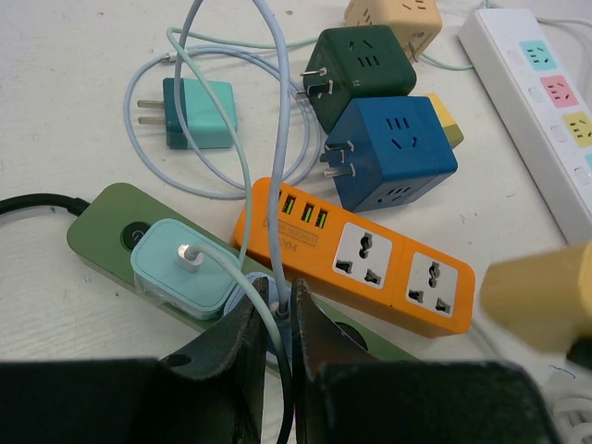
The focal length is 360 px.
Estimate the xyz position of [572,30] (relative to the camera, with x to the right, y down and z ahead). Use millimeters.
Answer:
(337, -242, 446)

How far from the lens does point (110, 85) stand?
0.803 feet

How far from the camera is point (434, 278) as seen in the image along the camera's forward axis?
0.232 m

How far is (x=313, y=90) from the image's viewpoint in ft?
0.833

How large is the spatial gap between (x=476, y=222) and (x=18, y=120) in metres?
0.333

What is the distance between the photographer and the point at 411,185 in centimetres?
23.4

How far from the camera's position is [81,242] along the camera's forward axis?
0.590 feet

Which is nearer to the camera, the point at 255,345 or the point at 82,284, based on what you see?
the point at 255,345

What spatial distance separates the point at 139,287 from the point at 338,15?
305mm

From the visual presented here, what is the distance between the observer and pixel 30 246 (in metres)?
0.198

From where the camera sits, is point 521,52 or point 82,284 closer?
point 82,284

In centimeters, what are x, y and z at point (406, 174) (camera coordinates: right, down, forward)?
(6.3, -3.1, 21.8)

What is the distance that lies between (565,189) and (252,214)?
0.901 feet

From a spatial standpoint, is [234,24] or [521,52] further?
[521,52]

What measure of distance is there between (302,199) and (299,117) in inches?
3.59

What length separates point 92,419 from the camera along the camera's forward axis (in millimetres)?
34

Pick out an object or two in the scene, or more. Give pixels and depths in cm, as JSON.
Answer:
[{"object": "light teal charger", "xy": [178, 270], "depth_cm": 14.7}, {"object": "green strip", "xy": [103, 223], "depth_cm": 18.6}, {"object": "blue cube adapter", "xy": [393, 149], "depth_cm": 22.0}, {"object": "loose teal plug", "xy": [199, 113], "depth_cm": 22.7}, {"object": "orange strip", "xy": [370, 260], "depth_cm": 22.1}, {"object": "dark green cube", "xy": [356, 65], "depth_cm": 23.9}]

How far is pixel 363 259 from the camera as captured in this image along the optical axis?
0.220m
